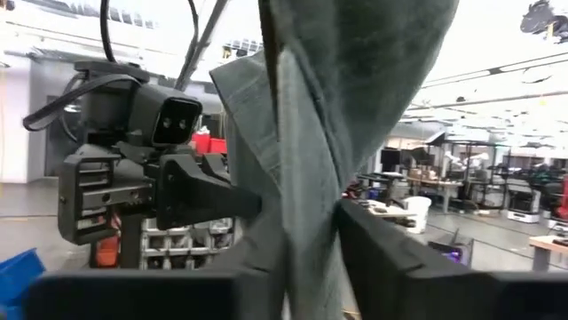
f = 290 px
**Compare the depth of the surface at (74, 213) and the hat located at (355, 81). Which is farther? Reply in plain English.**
That's the surface at (74, 213).

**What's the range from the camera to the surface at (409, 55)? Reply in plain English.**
I'd say 101 mm.

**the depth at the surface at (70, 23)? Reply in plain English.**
The surface at (70, 23) sits about 4020 mm away.

